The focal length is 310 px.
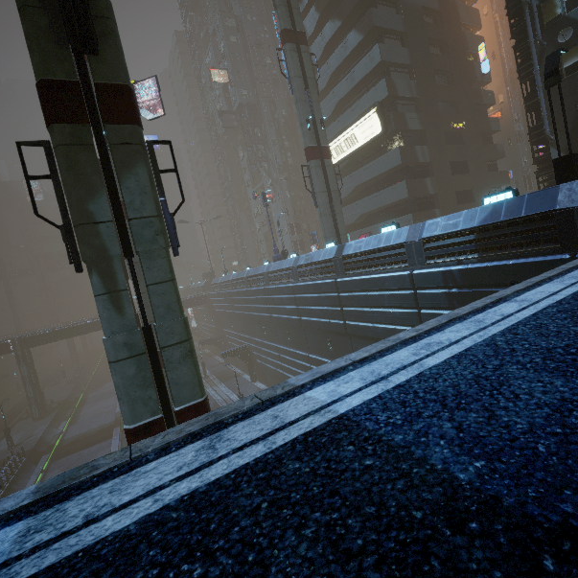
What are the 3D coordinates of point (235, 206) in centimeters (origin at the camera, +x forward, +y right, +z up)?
(6591, -1163, 1792)

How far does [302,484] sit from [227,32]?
6638 centimetres

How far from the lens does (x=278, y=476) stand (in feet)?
6.67

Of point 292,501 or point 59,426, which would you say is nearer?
point 292,501

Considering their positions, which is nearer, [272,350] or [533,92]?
[533,92]

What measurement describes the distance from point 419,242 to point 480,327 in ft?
36.6

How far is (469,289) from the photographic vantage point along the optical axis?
12.4 m

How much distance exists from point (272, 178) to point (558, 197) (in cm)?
4763

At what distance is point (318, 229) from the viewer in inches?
2189

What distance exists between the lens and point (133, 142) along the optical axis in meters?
8.27

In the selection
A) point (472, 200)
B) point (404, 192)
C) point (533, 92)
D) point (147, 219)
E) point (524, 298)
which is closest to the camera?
point (524, 298)

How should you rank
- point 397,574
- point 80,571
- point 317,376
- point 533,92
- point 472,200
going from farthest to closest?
point 472,200
point 533,92
point 317,376
point 80,571
point 397,574

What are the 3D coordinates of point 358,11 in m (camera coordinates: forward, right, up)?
(28.05, 6.42, 25.90)

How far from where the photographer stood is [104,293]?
7.89 metres

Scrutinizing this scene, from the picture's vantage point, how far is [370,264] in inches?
686

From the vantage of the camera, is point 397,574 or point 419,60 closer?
point 397,574

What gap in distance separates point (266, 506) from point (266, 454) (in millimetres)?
500

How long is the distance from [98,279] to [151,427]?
4.17 meters

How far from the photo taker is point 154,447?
2740 millimetres

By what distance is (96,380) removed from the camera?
64537 millimetres

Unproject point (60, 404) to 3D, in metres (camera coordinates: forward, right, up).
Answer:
(47.83, -35.51, -17.83)

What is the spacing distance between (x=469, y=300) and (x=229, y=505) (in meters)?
13.0

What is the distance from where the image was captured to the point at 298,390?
11.1 ft
